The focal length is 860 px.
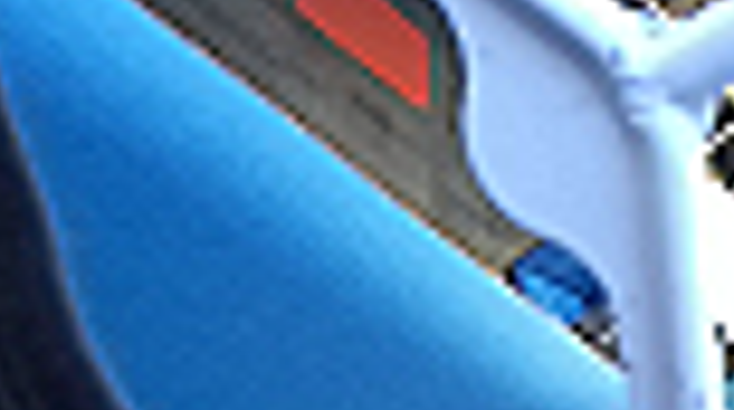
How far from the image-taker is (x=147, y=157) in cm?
70.0

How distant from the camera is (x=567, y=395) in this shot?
86.1 cm

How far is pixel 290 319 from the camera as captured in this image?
0.780 meters

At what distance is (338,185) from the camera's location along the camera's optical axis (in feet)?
2.547

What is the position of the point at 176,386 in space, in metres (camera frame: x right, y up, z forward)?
(-0.172, -0.166, 0.818)

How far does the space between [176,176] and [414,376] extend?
0.291 m

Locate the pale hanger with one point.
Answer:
[633,109]

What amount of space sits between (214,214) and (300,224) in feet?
0.236

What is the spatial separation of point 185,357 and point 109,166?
0.198 meters

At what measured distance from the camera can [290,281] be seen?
0.761 m

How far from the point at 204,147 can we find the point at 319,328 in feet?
0.642

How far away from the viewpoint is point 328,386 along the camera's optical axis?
820mm

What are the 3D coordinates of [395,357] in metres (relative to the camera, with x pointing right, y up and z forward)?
(0.029, -0.141, 0.804)

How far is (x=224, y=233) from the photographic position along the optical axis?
0.736 m

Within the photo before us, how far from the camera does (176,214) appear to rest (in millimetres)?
725
